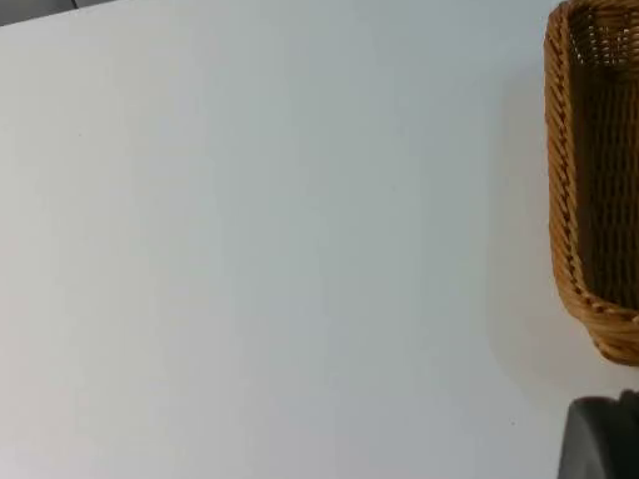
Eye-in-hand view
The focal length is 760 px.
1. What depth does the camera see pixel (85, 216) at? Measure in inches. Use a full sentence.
The z-distance from the camera to pixel (85, 216) is 22.0 in.
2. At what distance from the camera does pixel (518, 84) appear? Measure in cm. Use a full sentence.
The distance between the lens and pixel (518, 84) is 59.2 cm.
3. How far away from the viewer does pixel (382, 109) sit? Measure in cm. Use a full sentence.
The range from the camera to pixel (382, 109) is 59.5 cm.
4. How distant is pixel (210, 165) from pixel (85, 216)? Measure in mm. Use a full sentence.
The segment joining pixel (85, 216) and pixel (210, 165) has a length of 97 mm.
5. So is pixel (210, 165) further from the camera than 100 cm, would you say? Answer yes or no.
no
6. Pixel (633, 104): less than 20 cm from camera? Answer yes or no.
no
